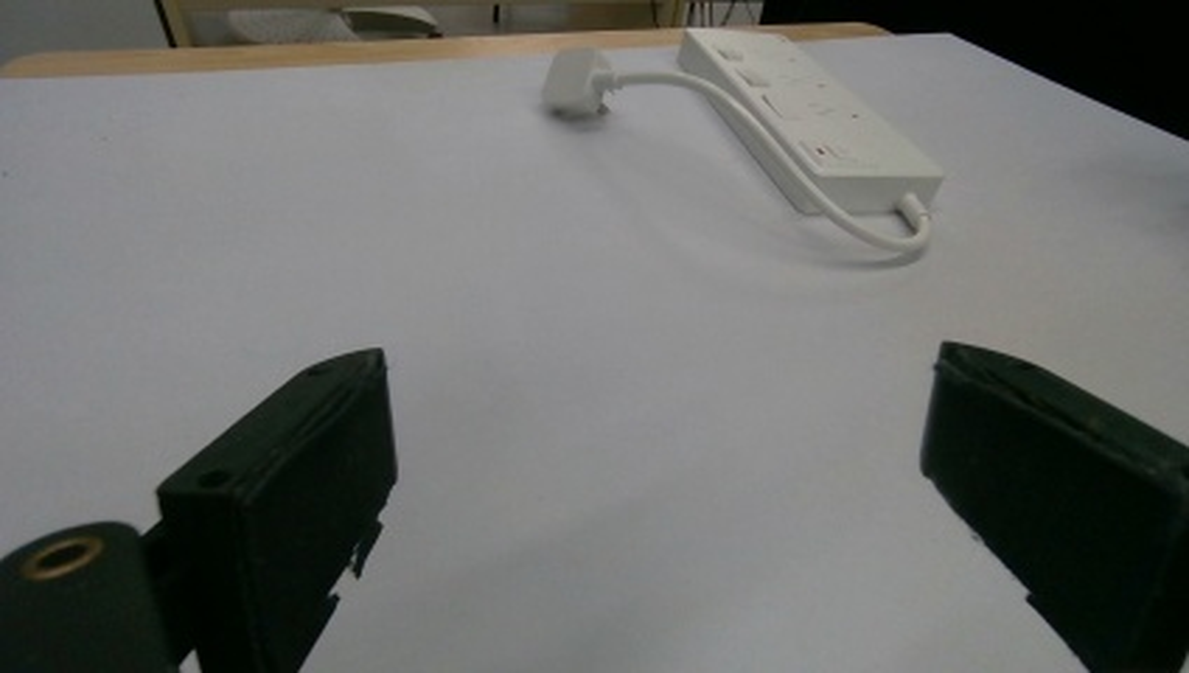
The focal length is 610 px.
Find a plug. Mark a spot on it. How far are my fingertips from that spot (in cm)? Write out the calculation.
Where the fingertips would meet: at (647, 377), depth ~ 11.4 cm
Plug: at (579, 77), depth ~ 35.3 cm
Forward = object depth - fingertip depth = 35.3 - 11.4 = 23.9 cm
Right of the fingertips ~ -1.9 cm
Down from the fingertips ~ -15.9 cm
Straight-line distance = sqrt(forward**2 + right**2 + down**2) = sqrt(23.9**2 + (-1.9)**2 + (-15.9)**2) = 28.8 cm
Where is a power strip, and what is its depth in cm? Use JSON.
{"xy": [853, 152], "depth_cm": 33.6}
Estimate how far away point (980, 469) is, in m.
0.081
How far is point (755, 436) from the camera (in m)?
0.217
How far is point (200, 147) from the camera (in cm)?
30.7
